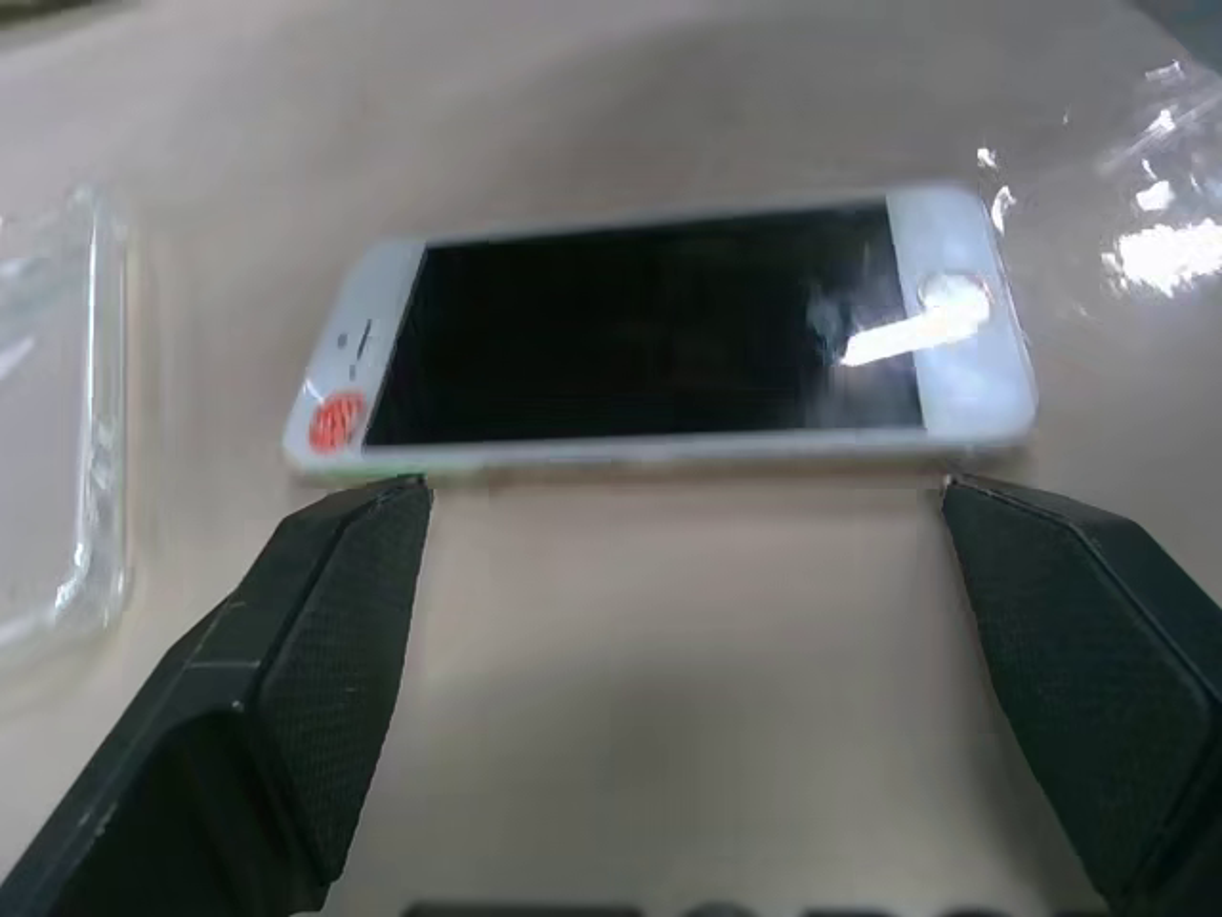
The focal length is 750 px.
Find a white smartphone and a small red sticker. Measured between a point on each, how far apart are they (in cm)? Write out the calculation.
White smartphone: pixel (846, 325), depth ≈ 11.5 cm
Small red sticker: pixel (337, 419), depth ≈ 12.6 cm
Offset across the image ≈ 8.4 cm
Depth offset = 12.6 - 11.5 = 1.1 cm
Distance = √(offset across the image² + depth offset²) = √(8.4² + 1.1²) = 8.5 cm
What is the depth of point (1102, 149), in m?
0.13
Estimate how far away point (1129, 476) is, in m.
0.10
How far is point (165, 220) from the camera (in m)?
0.17
